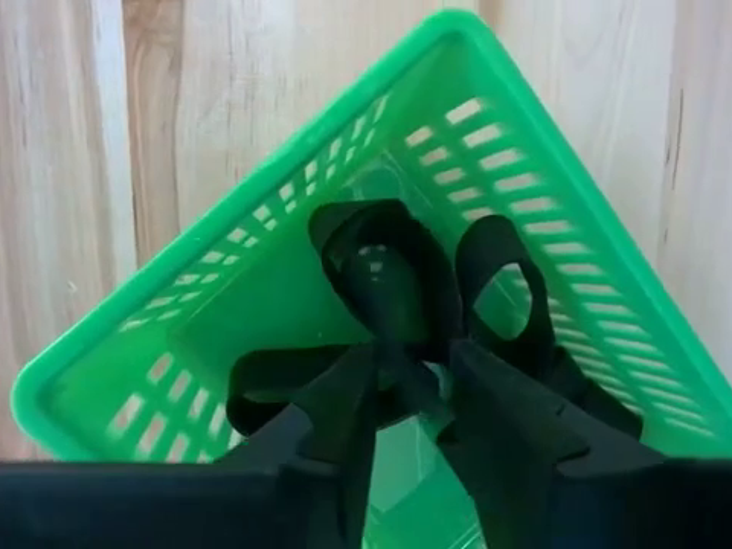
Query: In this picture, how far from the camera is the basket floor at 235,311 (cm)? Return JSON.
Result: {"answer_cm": 14.4}
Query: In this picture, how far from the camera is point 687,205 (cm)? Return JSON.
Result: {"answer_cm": 17.7}
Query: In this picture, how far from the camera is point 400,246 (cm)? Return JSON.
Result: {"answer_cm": 13.1}
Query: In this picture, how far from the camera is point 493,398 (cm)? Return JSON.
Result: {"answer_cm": 7.8}
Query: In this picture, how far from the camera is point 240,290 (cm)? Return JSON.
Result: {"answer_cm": 14.3}
